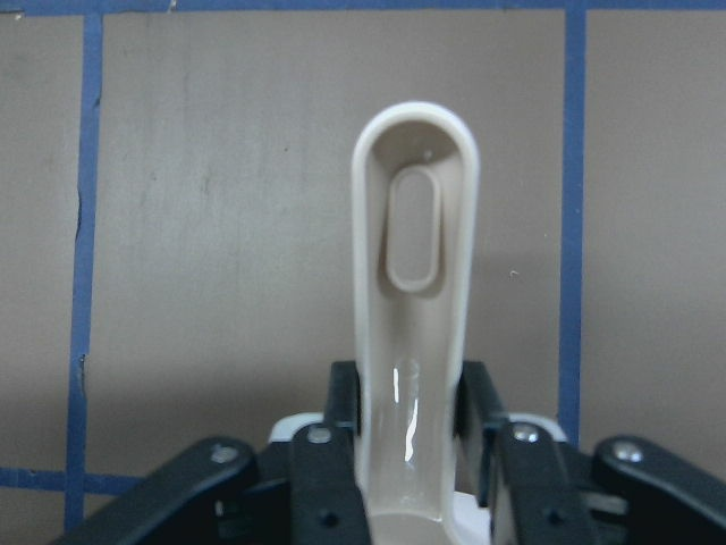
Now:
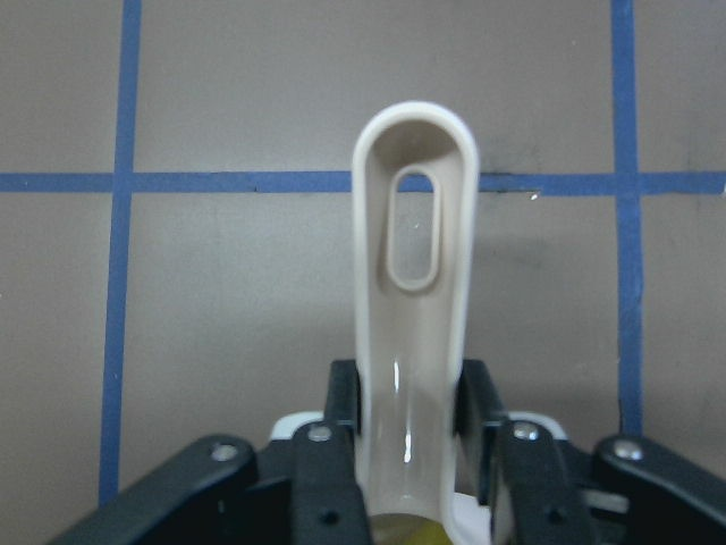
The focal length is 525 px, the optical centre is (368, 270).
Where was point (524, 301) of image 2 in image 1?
[8, 109]
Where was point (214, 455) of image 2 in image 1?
on the gripper
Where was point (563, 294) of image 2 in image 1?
[39, 102]
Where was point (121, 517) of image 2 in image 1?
on the gripper
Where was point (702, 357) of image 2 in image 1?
[144, 152]
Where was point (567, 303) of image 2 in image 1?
[42, 110]
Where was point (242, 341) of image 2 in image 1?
out of view
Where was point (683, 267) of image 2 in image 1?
[133, 77]
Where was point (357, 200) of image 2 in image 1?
moved
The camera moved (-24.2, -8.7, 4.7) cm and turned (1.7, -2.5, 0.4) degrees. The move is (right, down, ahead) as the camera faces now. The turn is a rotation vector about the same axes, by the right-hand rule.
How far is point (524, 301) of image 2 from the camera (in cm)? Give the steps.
Match in image 1: (8, 109)
Lens distortion: small
Corrected for the turn = (8, 109) rotated by (-1.7, 2.5, -0.4) degrees = (43, 132)
Disparity in x = 43 - 524 = -481 px
Pixels from centre = 43 - 368 = -325 px
Depth = (focal length * move right - pixels from centre * move ahead) / disparity = (525 * (-24.2) - (-325) * 4.7) / (-481) = (-12705 - (-1527.5)) / (-481) = -11177.5 / (-481) = 23.2 cm
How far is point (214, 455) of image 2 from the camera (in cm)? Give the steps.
Match in image 1: it moves with the camera, so can't triangulate
Estimated depth ~ 9.8 cm
